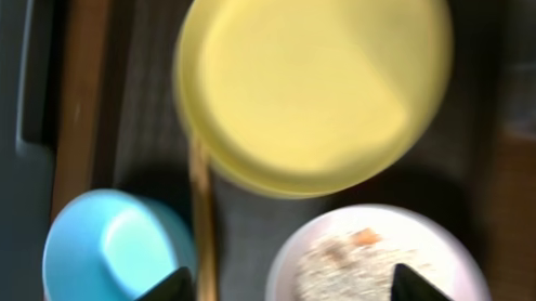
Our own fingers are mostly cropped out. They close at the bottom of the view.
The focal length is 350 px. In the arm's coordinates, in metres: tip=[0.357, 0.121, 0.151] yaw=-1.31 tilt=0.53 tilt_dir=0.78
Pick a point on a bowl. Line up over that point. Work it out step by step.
Bowl: at (389, 219)
Going straight down, the gripper lands at: (347, 225)
Offset right in the image ≈ 0.027 m
Offset up in the image ≈ 0.006 m
Image right, in the arm's axes = (cos(yaw), sin(yaw)) = (cos(-1.31), sin(-1.31)) = (0.258, -0.966)
Image up, in the arm's axes = (-sin(yaw), cos(yaw)) = (0.966, 0.258)
Move = offset right × image right + offset up × image up = 0.027 × (0.258, -0.966) + 0.006 × (0.966, 0.258) = (0.013, -0.025) m
Goal = tip + move = (0.357, 0.121) + (0.013, -0.025) = (0.370, 0.096) m
Length of the move = √(0.013² + (-0.025)²) = 0.028 m
Lined up already (within 0.02 m)? 0.028 ≥ 0.02, so no
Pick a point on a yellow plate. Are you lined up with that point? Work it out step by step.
Yellow plate: at (314, 51)
Going straight down, the gripper lands at: (347, 225)
Offset right in the image ≈ -0.025 m
Offset up in the image ≈ 0.123 m
Image right, in the arm's axes = (cos(yaw), sin(yaw)) = (cos(-1.31), sin(-1.31)) = (0.258, -0.966)
Image up, in the arm's axes = (-sin(yaw), cos(yaw)) = (0.966, 0.258)
Move = offset right × image right + offset up × image up = -0.025 × (0.258, -0.966) + 0.123 × (0.966, 0.258) = (0.112, 0.056) m
Goal = tip + move = (0.357, 0.121) + (0.112, 0.056) = (0.469, 0.177) m
Length of the move = √(0.112² + 0.056²) = 0.125 m
Lined up (within 0.02 m)? 0.125 ≥ 0.02, so no
